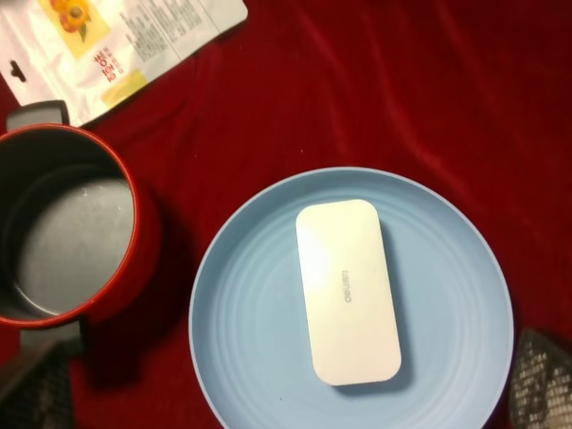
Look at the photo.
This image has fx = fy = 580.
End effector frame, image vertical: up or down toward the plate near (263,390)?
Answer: down
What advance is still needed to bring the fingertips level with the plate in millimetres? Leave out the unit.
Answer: 245
